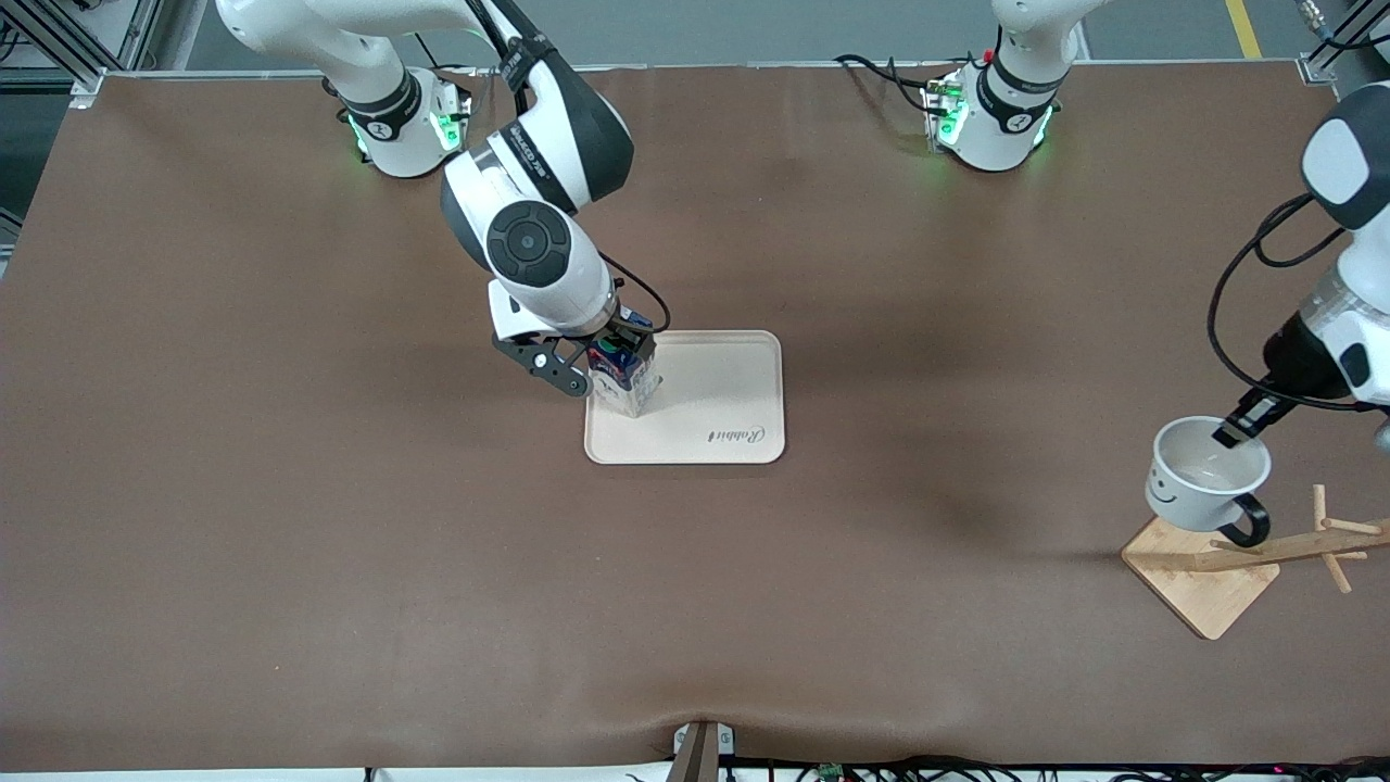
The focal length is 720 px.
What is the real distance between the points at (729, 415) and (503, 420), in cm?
35.5
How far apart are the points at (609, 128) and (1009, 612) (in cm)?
83.8
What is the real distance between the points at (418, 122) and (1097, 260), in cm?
116.2
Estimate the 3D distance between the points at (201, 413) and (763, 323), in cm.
91.0
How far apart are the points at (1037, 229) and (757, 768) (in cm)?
96.5
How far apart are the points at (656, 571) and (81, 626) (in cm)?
82.1
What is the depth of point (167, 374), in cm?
115.9
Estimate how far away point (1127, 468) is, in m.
1.076
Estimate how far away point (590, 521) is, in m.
1.064
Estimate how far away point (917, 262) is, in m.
1.198
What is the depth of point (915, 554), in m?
1.034
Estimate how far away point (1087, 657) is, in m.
0.986
